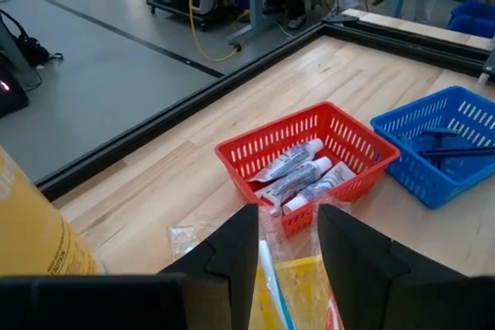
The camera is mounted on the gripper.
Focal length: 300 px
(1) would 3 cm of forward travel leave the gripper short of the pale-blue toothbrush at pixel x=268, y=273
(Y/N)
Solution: Y
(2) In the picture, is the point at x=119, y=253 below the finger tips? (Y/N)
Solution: Y
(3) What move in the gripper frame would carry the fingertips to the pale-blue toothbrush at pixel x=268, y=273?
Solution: left: 0.7 cm / down: 7.3 cm / forward: 5.8 cm
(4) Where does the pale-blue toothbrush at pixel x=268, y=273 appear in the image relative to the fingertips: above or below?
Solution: below
